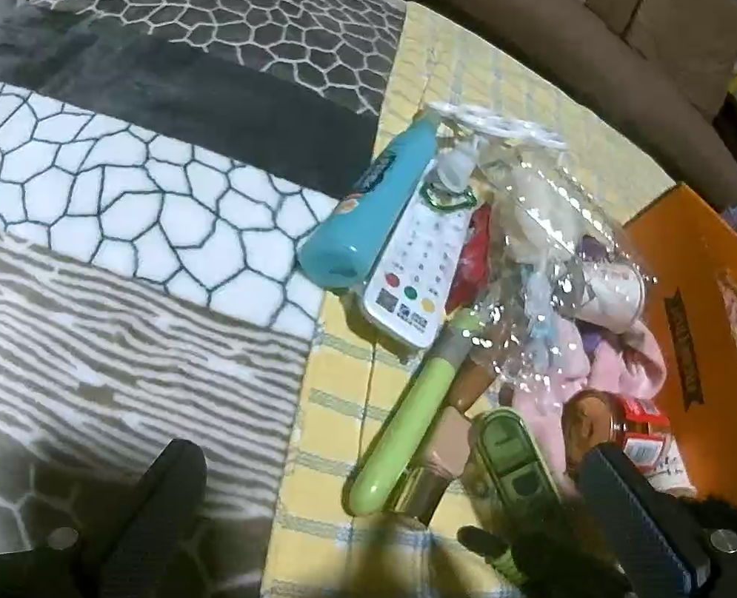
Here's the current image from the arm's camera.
Measure the straight-line distance from the spot at pixel (135, 352) to the grey-and-white patterned blanket at pixel (57, 203). Answer in cm. Reply in plain English.
Answer: ~9.3 cm
Give an estimate of the distance between the spot at pixel (415, 486) and the spot at pixel (692, 47). Answer in cm. Reply in plain English.
Answer: Around 177.0 cm, point to point.
Say the depth of the grey-and-white patterned blanket at pixel (57, 203). Answer in cm. Reply in plain English.
Answer: About 19.1 cm from the camera.
distance camera the spot at pixel (220, 155)
Answer in cm. Reply in plain English.
Answer: It's 24.9 cm away.
Can you tell how much farther the camera is from the spot at pixel (135, 352) than from the spot at pixel (193, 579)? Answer in cm. Reply in plain English.
Answer: 3.4 cm farther.
Check whether the distance from the camera to the spot at pixel (692, 454) is below 50 cm.
Answer: Yes.
Which has more distance from the camera: the spot at pixel (415, 486) or the spot at pixel (692, 47)? Reply in plain English.
Answer: The spot at pixel (692, 47) is further away.
